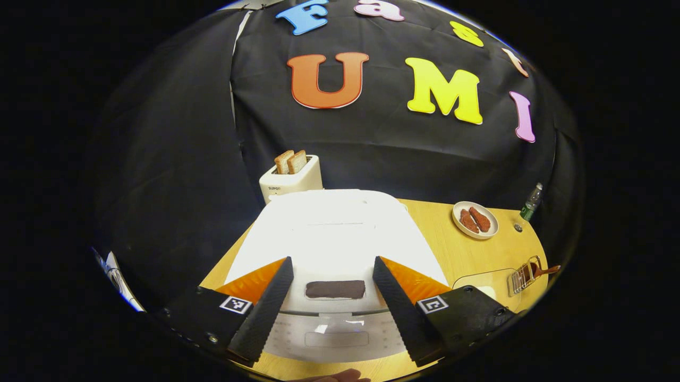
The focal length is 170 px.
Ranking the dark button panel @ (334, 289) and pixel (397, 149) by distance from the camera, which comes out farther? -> pixel (397, 149)
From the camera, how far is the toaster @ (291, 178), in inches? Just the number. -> 15.6
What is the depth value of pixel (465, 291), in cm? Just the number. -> 6.5
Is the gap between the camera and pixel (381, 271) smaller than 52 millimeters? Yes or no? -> no
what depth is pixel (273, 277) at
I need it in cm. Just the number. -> 10.6
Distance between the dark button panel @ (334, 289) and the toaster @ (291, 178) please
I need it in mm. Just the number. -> 320
